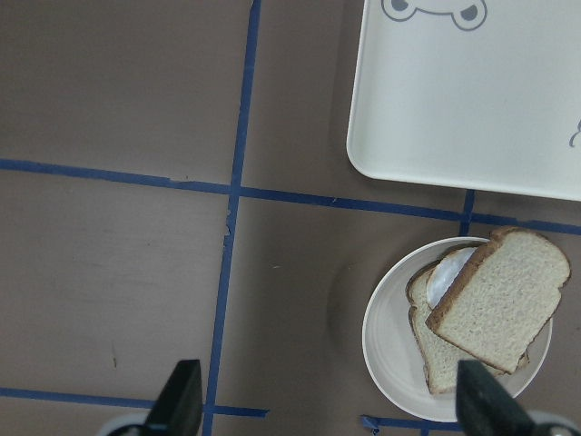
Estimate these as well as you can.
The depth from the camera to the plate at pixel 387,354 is forty-four centimetres.
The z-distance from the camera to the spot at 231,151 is forty centimetres.
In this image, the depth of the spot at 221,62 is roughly thirty-eight centimetres.
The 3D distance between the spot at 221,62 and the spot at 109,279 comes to twenty-three centimetres.
